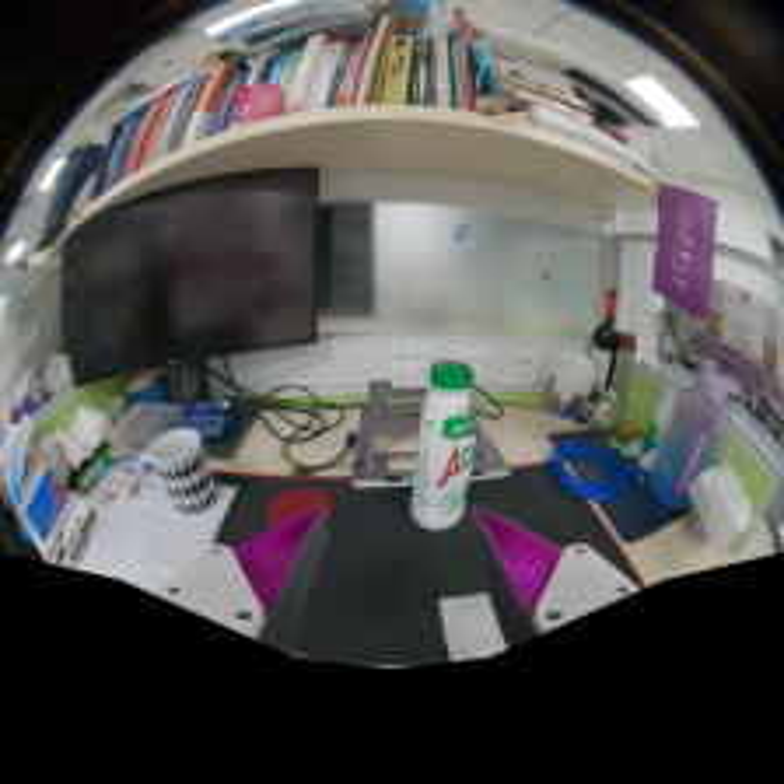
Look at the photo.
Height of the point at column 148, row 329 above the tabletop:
233mm
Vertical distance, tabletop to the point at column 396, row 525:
0mm
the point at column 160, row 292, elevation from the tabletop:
292mm
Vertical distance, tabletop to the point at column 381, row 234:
350mm
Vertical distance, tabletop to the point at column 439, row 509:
35mm
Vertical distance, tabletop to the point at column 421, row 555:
0mm
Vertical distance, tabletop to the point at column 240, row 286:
274mm
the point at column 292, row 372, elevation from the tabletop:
85mm
